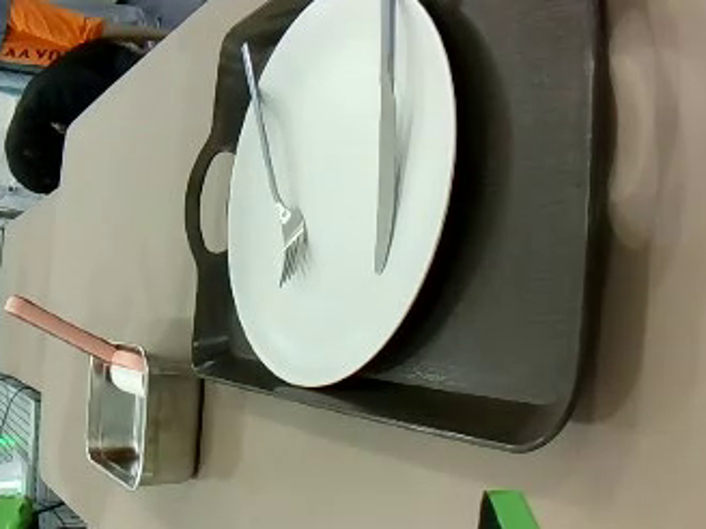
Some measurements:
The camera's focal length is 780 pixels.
Query: Seen from the camera, which is farther off, the spot at <59, 267> or the spot at <470, 97>?
Result: the spot at <59, 267>
Query: Say the depth of the spot at <328, 491>. No need to be exact.
Result: 0.48 meters
Query: Need to know how much deeper the spot at <138, 521> is than the spot at <560, 495>. No need to be exact.
Result: 0.43 meters
Query: Let me know the depth of the spot at <638, 385>. No need to be exact.
Result: 0.30 meters
